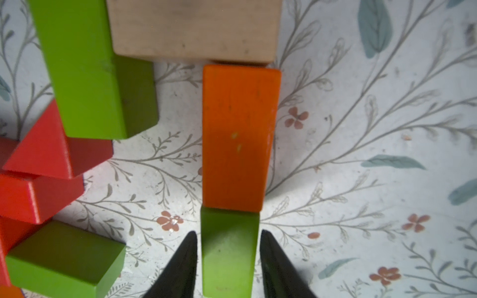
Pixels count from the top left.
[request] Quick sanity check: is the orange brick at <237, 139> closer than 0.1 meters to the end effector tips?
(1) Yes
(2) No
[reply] (1) Yes
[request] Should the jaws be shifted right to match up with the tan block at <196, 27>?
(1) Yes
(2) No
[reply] (2) No
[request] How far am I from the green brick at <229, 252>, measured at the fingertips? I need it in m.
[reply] 0.007 meters
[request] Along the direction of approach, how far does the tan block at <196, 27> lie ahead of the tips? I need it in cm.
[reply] 0.6 centimeters
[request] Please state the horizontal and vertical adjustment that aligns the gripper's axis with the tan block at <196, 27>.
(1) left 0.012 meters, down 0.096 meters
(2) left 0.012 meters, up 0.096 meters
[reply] (2) left 0.012 meters, up 0.096 meters
